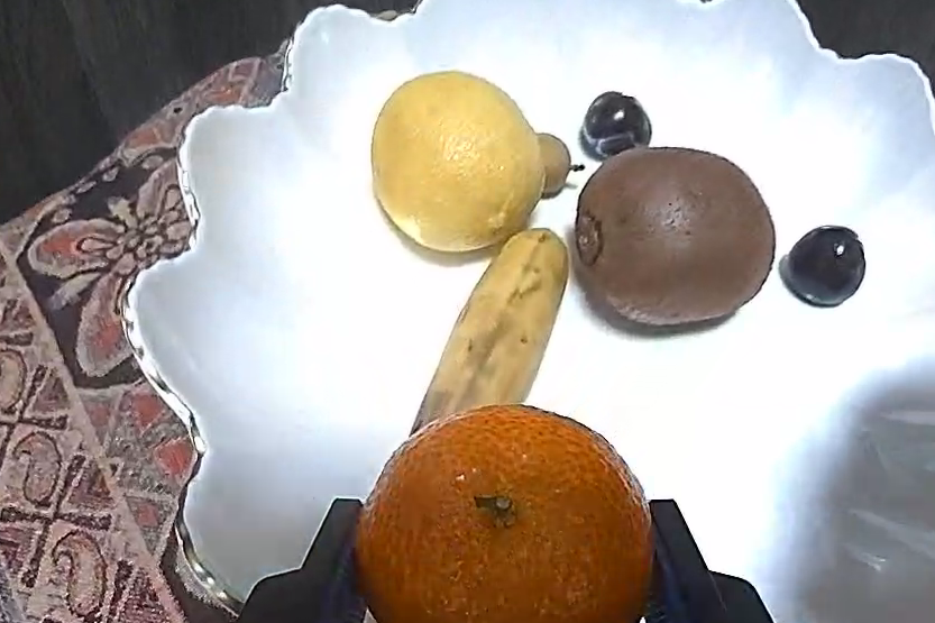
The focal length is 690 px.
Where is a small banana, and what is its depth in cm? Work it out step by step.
Pixel: (495, 323)
Edge pixels: (456, 320), (542, 356)
Size in pixels = √((542 − 456)² + (356 − 320)²) = 93 px
Actual size ≈ 2.5 cm
Distance from the camera = focal length × actual size ÷ size in pixels = 690 × 2.5 ÷ 93 = 18.5 cm
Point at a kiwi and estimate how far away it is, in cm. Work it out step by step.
Pixel: (675, 236)
Edge pixels: (674, 147), (674, 329)
Size in pixels = 329 − 147 = 182 px
Actual size ≈ 5.5 cm
Distance from the camera = focal length × actual size ÷ size in pixels = 690 × 5.5 ÷ 182 = 20.9 cm
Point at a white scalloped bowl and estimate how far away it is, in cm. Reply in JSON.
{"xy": [903, 205], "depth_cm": 22.9}
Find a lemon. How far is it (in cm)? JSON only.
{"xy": [456, 163], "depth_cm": 20.1}
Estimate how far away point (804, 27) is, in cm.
23.9
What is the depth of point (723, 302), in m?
0.21
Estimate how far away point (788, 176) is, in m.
0.25
